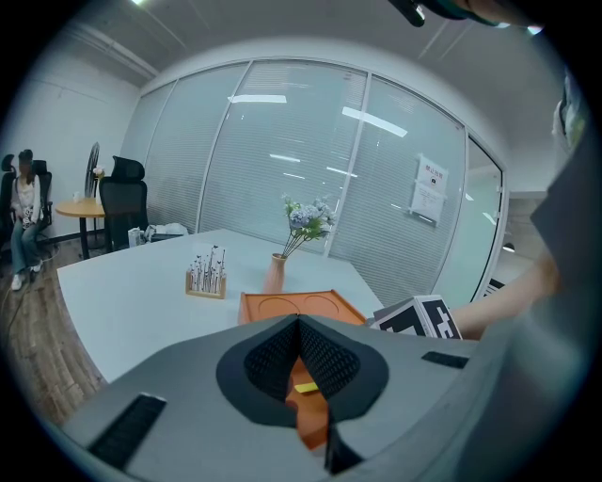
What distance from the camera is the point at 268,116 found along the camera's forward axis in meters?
0.905

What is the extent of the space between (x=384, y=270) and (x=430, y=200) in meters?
0.707

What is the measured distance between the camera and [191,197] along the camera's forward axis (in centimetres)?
107.6

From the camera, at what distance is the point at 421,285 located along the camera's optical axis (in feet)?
3.364

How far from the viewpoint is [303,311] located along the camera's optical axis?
0.278 m

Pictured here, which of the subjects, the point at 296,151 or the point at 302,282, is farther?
the point at 296,151

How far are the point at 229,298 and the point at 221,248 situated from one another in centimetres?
14.1

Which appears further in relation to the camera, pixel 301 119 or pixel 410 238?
pixel 410 238

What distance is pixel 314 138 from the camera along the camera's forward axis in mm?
915

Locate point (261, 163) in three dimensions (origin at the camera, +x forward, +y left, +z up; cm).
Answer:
(97.8, 29.2, 58.7)

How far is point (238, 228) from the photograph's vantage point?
1.076 meters

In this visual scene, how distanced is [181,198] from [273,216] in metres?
0.965

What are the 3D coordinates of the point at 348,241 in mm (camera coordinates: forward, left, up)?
(1024, -356, -5)

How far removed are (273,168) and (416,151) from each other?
116.5cm

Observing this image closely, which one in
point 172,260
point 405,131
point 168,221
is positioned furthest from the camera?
point 168,221

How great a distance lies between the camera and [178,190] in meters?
1.082

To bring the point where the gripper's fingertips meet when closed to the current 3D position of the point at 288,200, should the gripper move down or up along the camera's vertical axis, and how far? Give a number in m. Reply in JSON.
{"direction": "up", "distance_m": 0.164}

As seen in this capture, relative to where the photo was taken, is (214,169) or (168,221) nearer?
(214,169)

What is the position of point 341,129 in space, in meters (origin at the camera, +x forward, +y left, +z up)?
(0.881, -0.309, 0.835)

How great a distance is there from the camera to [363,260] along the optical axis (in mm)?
1036

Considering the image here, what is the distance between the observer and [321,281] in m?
0.614

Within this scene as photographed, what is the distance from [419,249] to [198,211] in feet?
6.293

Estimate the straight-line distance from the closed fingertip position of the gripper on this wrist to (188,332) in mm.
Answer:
278

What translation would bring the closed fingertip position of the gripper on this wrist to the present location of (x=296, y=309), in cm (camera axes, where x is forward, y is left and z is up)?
(17.0, 1.6, -9.0)

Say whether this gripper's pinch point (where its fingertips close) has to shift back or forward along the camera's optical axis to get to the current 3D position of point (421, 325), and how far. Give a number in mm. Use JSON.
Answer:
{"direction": "back", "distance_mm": 18}

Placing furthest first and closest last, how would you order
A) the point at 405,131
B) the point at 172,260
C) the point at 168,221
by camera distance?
1. the point at 168,221
2. the point at 405,131
3. the point at 172,260

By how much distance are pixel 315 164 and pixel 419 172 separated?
0.840 meters
